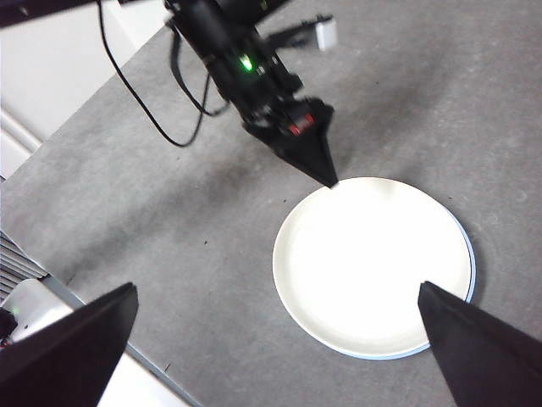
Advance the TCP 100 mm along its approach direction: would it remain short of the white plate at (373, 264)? Yes
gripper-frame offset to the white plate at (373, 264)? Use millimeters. Right by 105 mm, down by 146 mm and forward by 267 mm
